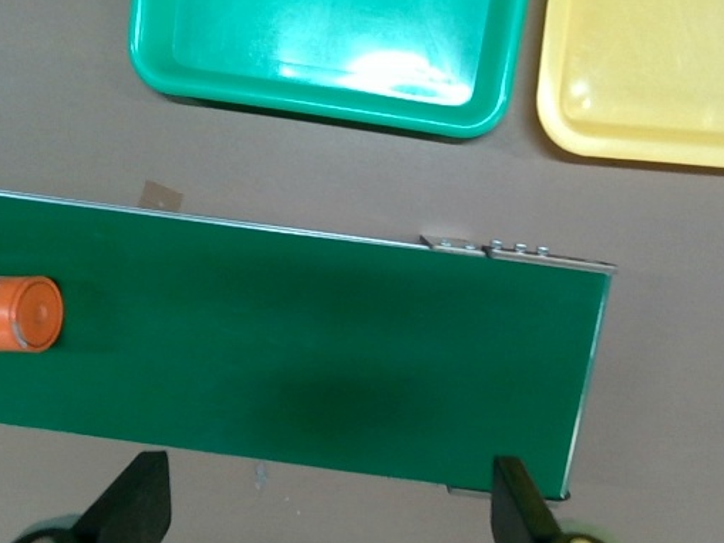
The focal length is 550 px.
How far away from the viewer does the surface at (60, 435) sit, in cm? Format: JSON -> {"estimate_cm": 43.6}
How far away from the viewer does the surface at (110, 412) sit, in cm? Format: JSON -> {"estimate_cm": 35.4}
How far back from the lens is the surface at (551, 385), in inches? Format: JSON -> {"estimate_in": 13.4}
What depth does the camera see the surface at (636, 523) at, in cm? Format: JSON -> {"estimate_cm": 42.4}
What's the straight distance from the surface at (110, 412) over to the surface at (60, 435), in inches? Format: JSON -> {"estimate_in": 4.7}
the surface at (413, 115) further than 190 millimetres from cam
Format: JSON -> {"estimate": true}
